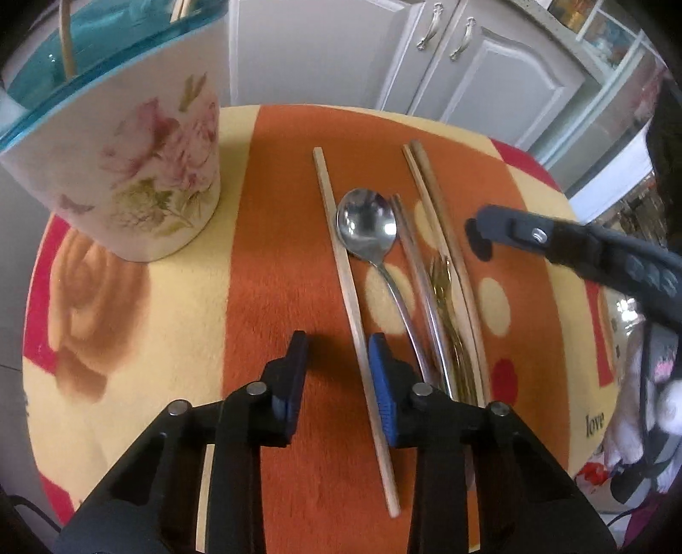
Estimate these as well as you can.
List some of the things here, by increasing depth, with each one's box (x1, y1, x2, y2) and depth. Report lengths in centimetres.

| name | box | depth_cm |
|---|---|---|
| wooden chopstick | [313, 147, 401, 518] | 13.5 |
| metal spoon | [336, 188, 438, 387] | 13.8 |
| wooden chopstick | [403, 141, 491, 406] | 14.4 |
| gold fork | [430, 255, 478, 405] | 15.1 |

